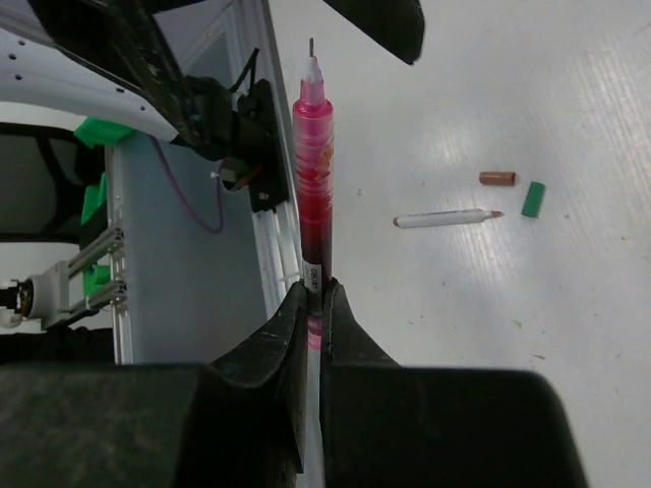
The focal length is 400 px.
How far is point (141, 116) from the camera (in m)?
0.447
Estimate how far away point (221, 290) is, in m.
0.637
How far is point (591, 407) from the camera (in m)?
0.317
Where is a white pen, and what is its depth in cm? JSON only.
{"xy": [473, 216], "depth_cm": 38.8}
